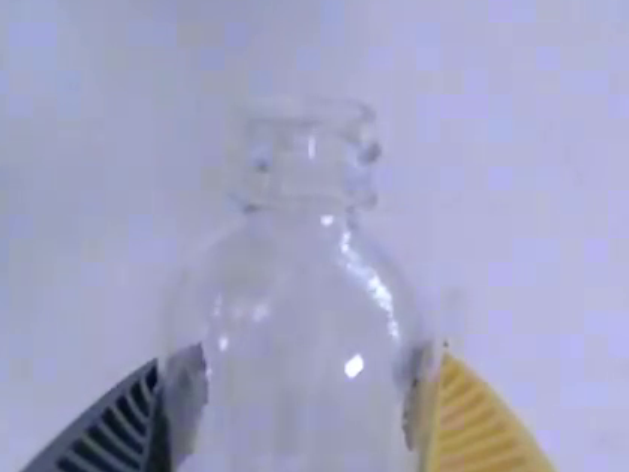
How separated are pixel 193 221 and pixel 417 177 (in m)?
0.082

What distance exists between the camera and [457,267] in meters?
0.241

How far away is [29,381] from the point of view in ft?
0.815

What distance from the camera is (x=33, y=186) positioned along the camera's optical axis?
248mm

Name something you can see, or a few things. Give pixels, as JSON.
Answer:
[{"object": "clear bottle", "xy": [303, 337]}]

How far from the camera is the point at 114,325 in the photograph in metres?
0.247

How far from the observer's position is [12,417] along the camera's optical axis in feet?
0.818

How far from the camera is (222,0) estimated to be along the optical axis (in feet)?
0.805

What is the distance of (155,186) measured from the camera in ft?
0.807

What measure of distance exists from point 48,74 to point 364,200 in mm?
126

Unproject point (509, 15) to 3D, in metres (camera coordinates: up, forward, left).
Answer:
(0.075, 0.241, -0.067)

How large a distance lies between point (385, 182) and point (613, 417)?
0.113 meters

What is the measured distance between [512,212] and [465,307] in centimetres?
3.7

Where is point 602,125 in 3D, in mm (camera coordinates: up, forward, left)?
(38, 240, -98)

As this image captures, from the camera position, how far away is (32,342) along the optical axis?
24.8 centimetres
